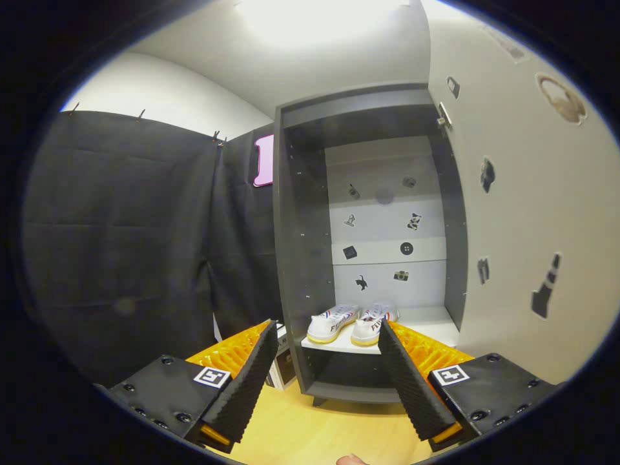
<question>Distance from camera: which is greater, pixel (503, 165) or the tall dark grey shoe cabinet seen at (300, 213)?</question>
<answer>the tall dark grey shoe cabinet seen at (300, 213)</answer>
